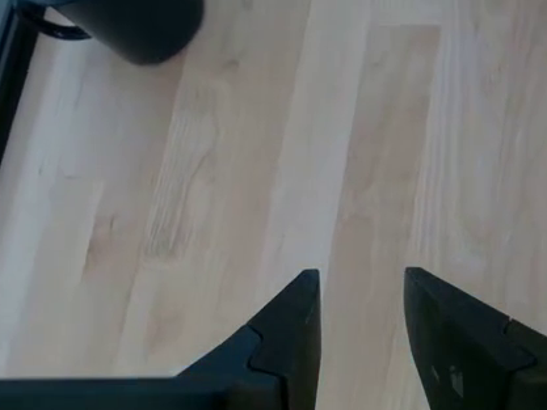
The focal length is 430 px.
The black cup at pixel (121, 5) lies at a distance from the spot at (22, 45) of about 16.5 centimetres.
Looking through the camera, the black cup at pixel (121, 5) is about 28.5 centimetres away.
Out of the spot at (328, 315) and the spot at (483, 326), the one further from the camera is the spot at (328, 315).
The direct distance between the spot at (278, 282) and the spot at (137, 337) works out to 11.1 centimetres.
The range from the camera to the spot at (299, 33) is 30.6 centimetres.
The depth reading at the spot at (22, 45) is 39.6 centimetres.
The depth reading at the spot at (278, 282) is 27.6 centimetres.
